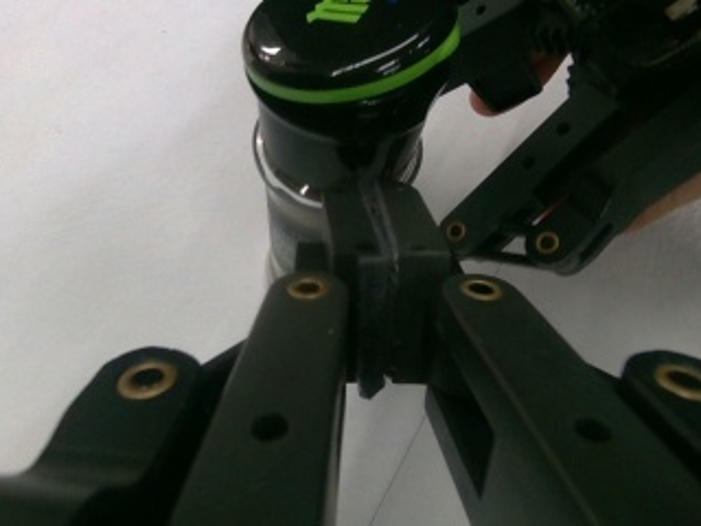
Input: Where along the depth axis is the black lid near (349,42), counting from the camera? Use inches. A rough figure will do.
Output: ~3 in
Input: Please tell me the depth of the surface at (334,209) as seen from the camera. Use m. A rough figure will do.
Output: ~0.09 m
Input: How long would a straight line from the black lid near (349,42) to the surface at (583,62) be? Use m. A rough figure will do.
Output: ~0.06 m
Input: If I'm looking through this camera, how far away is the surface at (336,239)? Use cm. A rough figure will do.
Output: ~8 cm
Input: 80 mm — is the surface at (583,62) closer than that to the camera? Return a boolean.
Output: False
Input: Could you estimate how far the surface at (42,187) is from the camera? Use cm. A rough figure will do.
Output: ~19 cm
